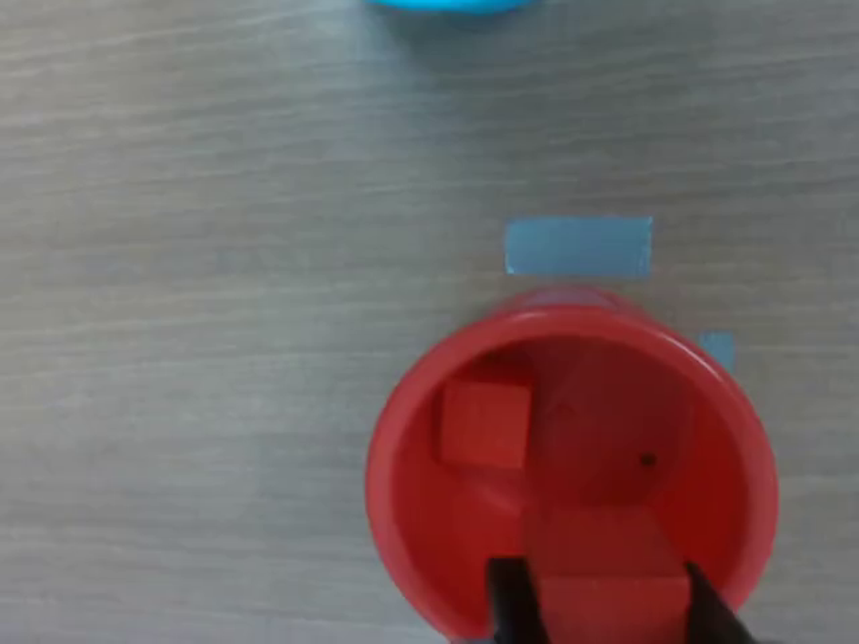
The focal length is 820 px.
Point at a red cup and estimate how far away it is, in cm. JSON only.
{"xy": [403, 535], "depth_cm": 20.6}
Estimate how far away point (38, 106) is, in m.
0.271
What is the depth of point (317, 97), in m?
0.255
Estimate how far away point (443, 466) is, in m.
0.251
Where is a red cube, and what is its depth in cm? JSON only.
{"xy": [604, 578], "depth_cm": 13.5}
